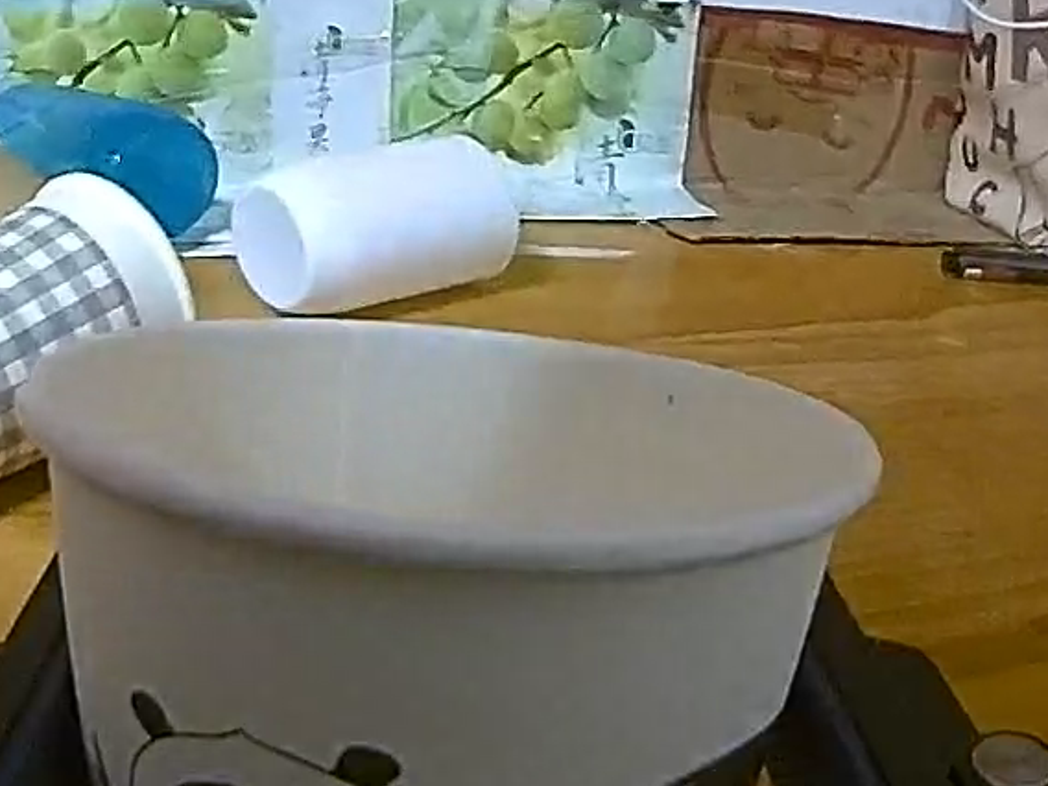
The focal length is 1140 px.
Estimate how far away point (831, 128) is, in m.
0.60
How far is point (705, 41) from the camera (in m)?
0.57
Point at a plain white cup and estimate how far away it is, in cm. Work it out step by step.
Pixel: (404, 218)
Opposite edges: (236, 256), (510, 193)
Size in pixels = sqrt((510 - 236)^2 + (256 - 193)^2) = 281 px
Actual size: about 10.4 cm
Distance from the camera = focal length * actual size / size in pixels = 1140 * 10.4 / 281 = 42.2 cm
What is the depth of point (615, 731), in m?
0.07
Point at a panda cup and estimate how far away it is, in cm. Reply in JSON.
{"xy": [436, 628], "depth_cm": 6.4}
